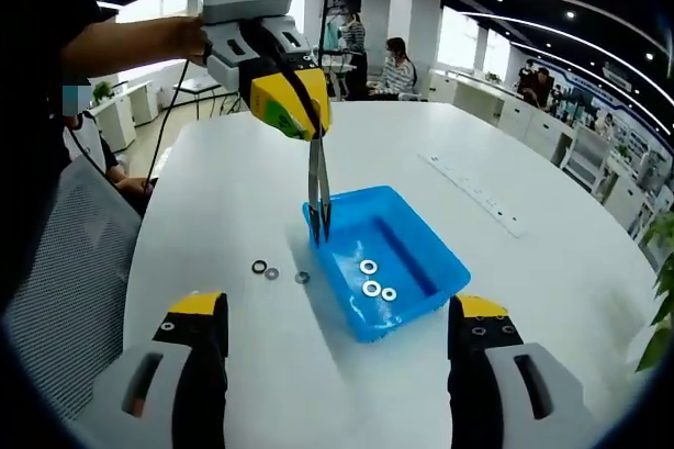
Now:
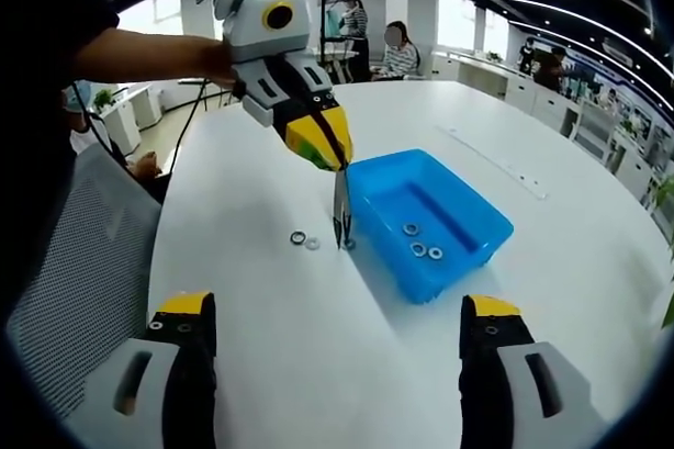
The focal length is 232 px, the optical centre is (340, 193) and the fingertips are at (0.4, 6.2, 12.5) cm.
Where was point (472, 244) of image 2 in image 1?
[430, 287]
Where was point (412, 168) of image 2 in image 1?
[379, 204]
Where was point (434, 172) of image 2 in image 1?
[399, 211]
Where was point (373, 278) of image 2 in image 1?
[325, 314]
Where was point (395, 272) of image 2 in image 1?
[344, 311]
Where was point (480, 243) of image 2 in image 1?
[437, 287]
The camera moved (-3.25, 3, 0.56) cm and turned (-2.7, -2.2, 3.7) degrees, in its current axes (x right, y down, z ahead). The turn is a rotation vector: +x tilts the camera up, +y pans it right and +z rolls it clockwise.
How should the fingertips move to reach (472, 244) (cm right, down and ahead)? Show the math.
Match in image 1: (430, 287)
Lens distortion: too large to triangulate
Estimated depth ≈ 23.0 cm
Right of the camera ≈ 15.1 cm
Down from the camera ≈ 5.8 cm
Offset = (right, down, depth) − fingertips = (15.1, 5.8, 23.0) − (0.4, 6.2, 12.5) = (14.7, -0.4, 10.5) cm
Between the fingers? no
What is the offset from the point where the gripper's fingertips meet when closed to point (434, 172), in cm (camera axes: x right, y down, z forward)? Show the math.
Match in image 1: (399, 211)
Lens distortion: too large to triangulate
Estimated depth ≈ 28.0 cm
Right of the camera ≈ 12.0 cm
Down from the camera ≈ -2.7 cm
Offset = (right, down, depth) − fingertips = (12.0, -2.7, 28.0) − (0.4, 6.2, 12.5) = (11.6, -8.9, 15.5) cm
Between the fingers? no
